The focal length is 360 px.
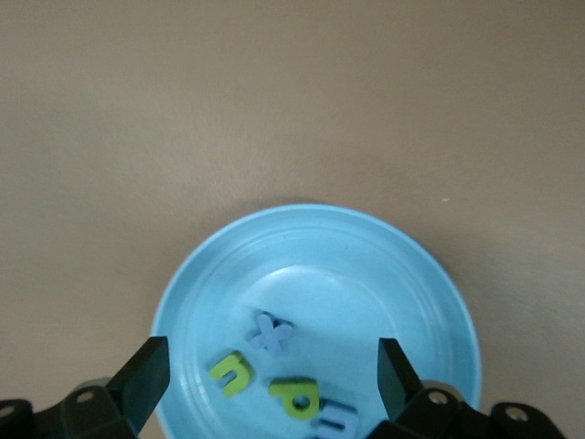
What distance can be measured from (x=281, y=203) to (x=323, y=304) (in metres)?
0.072

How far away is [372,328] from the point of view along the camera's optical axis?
0.230m

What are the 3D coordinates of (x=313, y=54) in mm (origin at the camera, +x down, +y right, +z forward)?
(-113, 12, 237)

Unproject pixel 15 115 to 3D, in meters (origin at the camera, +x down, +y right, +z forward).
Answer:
(-0.078, -0.203, 0.255)

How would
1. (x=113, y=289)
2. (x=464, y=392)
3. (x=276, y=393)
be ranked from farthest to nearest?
(x=113, y=289), (x=276, y=393), (x=464, y=392)

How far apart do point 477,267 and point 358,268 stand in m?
0.078

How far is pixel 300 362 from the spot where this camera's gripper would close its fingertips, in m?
0.079

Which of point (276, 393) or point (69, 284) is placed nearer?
point (276, 393)

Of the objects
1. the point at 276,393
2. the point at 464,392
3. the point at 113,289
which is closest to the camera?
the point at 464,392

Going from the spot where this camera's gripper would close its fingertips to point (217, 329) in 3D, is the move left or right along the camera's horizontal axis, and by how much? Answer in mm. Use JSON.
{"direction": "left", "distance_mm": 43}

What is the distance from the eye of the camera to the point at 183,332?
233mm

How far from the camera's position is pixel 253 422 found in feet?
0.779

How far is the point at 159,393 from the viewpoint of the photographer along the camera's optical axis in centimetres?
14.2

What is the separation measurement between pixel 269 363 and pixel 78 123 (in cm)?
21.6

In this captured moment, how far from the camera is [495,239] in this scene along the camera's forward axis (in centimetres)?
22.8

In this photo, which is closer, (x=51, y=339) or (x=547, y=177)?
(x=547, y=177)

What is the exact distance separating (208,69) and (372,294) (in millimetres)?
188

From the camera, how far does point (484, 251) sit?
229 millimetres

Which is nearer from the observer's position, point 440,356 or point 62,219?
point 440,356

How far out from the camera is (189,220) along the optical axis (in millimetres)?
245

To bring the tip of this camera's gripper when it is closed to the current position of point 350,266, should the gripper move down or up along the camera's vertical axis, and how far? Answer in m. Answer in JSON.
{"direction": "up", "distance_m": 0.035}

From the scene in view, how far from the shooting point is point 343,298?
0.759ft

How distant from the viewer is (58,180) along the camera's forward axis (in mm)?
253

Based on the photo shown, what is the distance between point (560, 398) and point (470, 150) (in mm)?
169

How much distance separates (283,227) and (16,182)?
0.659 feet

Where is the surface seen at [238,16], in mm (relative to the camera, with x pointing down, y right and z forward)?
(-142, -39, 241)

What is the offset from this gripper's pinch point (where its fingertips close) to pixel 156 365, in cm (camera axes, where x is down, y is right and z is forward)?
(-0.7, -4.4, -2.6)
